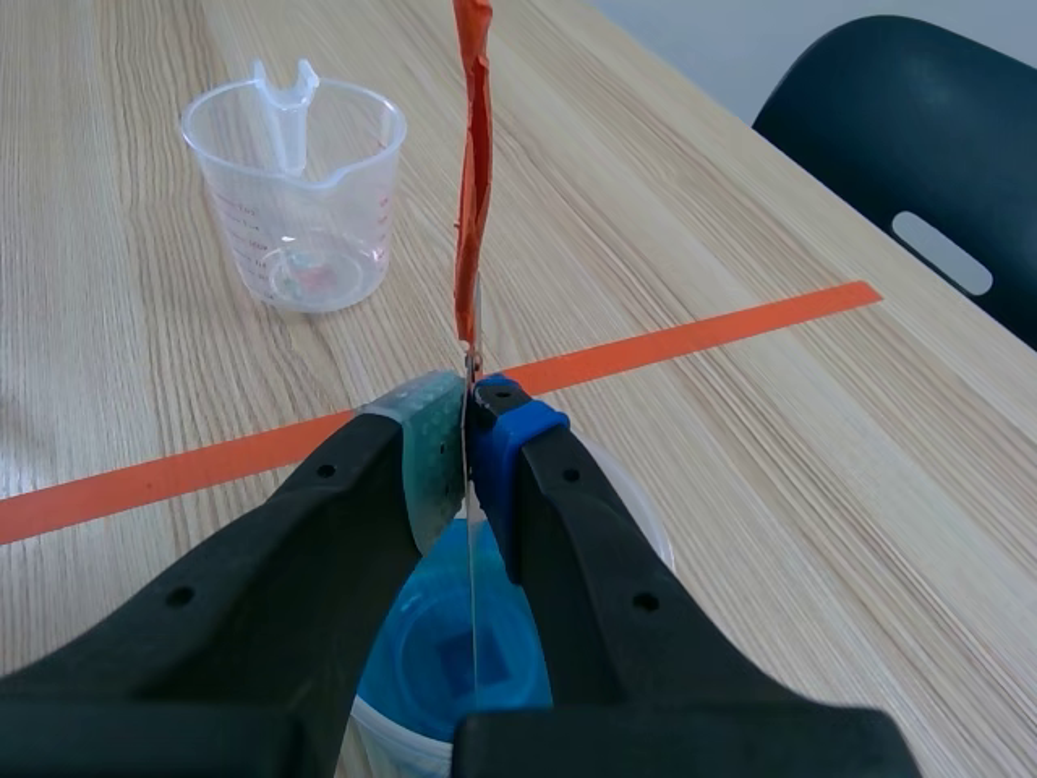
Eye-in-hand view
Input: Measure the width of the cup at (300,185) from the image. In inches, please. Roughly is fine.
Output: 3
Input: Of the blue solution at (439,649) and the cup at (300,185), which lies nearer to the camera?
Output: blue solution
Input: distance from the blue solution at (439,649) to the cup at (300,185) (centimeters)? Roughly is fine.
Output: 19
